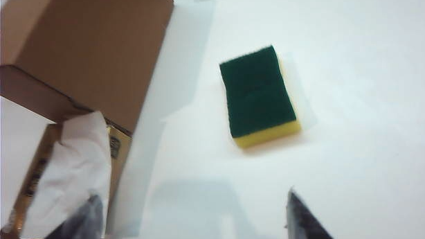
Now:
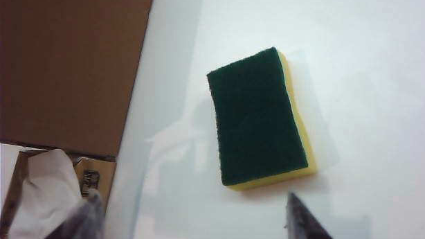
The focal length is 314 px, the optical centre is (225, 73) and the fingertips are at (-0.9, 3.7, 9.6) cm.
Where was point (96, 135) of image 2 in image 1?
[121, 110]
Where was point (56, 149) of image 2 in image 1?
[93, 112]
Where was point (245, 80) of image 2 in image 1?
[249, 67]
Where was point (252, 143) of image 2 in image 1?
[255, 108]
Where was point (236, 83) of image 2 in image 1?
[242, 69]
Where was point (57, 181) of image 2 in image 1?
[88, 141]
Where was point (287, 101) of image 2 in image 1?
[281, 80]
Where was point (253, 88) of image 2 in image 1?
[256, 72]
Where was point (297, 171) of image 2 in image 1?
[288, 125]
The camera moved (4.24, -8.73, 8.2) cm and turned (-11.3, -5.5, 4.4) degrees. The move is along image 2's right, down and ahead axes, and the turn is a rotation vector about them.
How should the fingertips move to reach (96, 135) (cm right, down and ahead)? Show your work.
Match in image 1: (121, 110)
Lens distortion: small
With the camera's turn undone = (121, 110) rotated by (11.3, 5.5, -4.4) degrees = (155, 54)
Parallax in y = 54 - 135 = -81 px
Pixels from centre = 54 - 73 = -19 px
Depth = (focal length · move down - pixels from centre · move ahead) / parallax = (314 · (-8.73) - (-19) · 8.2) / (-81) = (-2741.22 - (-155.8)) / (-81) = -2585.42 / (-81) = 31.9 cm
Right of the camera = (x - centre x) · depth / focal length = (96 - 225) · 31.9 / 314 = -13.1 cm
Down from the camera = (y - centre y) · depth / focal length = (135 - 73) · 31.9 / 314 = 6.3 cm
Offset = (right, down, depth) - fingertips = (-13.1, 6.3, 31.9) - (-0.9, 3.7, 9.6) = (-12.2, 2.6, 22.3) cm
Between the fingers? no
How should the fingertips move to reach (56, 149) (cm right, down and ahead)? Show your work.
Match in image 1: (93, 112)
Lens distortion: small
With the camera's turn undone = (93, 112) rotated by (11.3, 5.5, -4.4) degrees = (129, 58)
Parallax in y = 58 - 149 = -91 px
Pixels from centre = 58 - 73 = -15 px
Depth = (focal length · move down - pixels from centre · move ahead) / parallax = (314 · (-8.73) - (-15) · 8.2) / (-91) = (-2741.22 - (-123)) / (-91) = -2618.22 / (-91) = 28.8 cm
Right of the camera = (x - centre x) · depth / focal length = (56 - 225) · 28.8 / 314 = -15.5 cm
Down from the camera = (y - centre y) · depth / focal length = (149 - 73) · 28.8 / 314 = 7.0 cm
Offset = (right, down, depth) - fingertips = (-15.5, 7.0, 28.8) - (-0.9, 3.7, 9.6) = (-14.6, 3.3, 19.2) cm
Between the fingers? no
